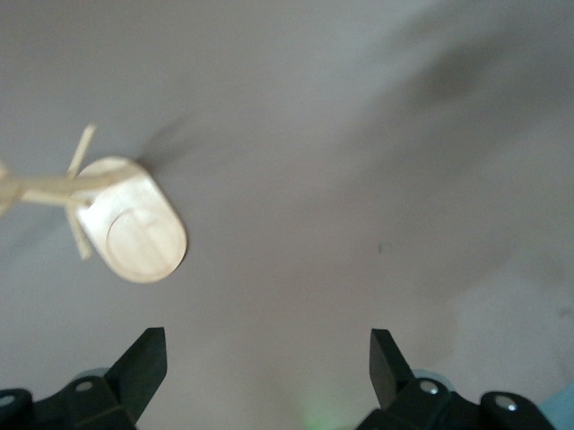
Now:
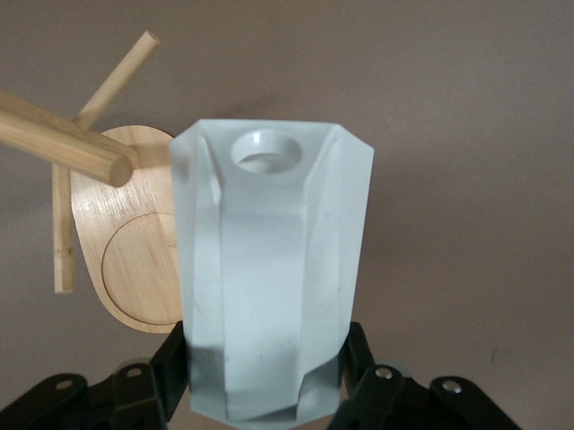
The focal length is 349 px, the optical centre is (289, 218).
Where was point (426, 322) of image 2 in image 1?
[326, 236]
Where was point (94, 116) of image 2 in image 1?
[75, 170]
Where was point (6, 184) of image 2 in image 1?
[38, 214]
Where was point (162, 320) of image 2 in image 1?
[154, 272]
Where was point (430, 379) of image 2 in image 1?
[338, 272]
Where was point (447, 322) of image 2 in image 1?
[341, 234]
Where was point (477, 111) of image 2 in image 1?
[326, 87]
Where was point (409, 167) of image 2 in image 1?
[287, 138]
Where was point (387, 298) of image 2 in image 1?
[295, 227]
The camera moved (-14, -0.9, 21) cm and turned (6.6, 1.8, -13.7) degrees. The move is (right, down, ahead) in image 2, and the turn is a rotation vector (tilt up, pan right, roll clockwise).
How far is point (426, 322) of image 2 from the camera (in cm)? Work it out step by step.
Same point in image 1: (326, 236)
Lens distortion: small
Corrected for the turn = (326, 236) rotated by (-6.6, -1.8, 13.7) degrees = (305, 283)
Parallax in x = 305 − 426 = -121 px
Pixels from centre = 305 − 289 = 16 px
Depth = (focal length × move right − pixels from centre × move ahead) / parallax = (349 × (-14) − 16 × 21) / (-121) = (-4886 − 336) / (-121) = -5222 / (-121) = 43.2 cm
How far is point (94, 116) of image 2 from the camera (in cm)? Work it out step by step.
Same point in image 1: (75, 170)
Lens distortion: small
Corrected for the turn = (75, 170) rotated by (-6.6, -1.8, 13.7) degrees = (76, 159)
Parallax in y = 159 − 116 = 43 px
Pixels from centre = 159 − 218 = -59 px
Depth = (focal length × move down − pixels from centre × move ahead) / parallax = (349 × (-0.9) − (-59) × 21) / 43 = (-314.1 − (-1239)) / 43 = 924.9 / 43 = 21.5 cm
